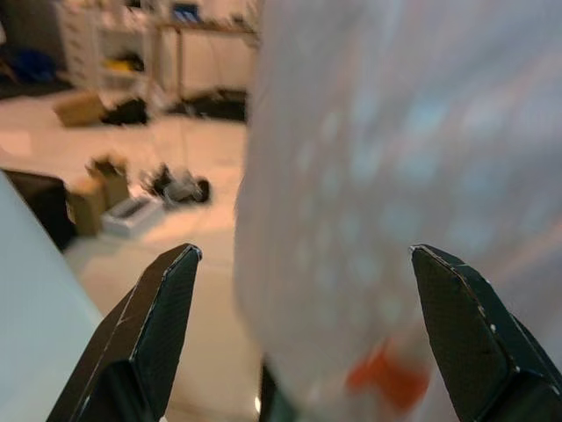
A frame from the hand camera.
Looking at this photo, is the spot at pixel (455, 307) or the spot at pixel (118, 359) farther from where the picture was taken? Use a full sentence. Comparing the spot at pixel (455, 307) with the spot at pixel (118, 359), the object at greater depth is the spot at pixel (455, 307).
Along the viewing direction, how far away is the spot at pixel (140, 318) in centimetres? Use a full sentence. Along the camera's viewing axis, the spot at pixel (140, 318) is 7.4 cm out.
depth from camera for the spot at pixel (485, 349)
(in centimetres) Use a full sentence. From the viewpoint of this photo, the spot at pixel (485, 349) is 7.5 cm away.
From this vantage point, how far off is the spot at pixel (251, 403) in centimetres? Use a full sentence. Relative to the camera, the spot at pixel (251, 403) sits at a depth of 82.2 cm.
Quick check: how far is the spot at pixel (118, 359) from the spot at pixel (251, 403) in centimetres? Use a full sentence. In the real scene, the spot at pixel (118, 359) and the spot at pixel (251, 403) are separated by 86.7 cm, point to point.
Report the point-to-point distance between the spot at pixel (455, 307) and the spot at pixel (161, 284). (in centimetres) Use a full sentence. The vector from the spot at pixel (455, 307) to the spot at pixel (161, 284) has a length of 7.0 cm.
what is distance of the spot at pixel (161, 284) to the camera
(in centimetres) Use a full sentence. The spot at pixel (161, 284) is at a depth of 8.3 cm.
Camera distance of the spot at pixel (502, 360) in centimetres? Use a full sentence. The distance between the lens and the spot at pixel (502, 360) is 6.9 cm.
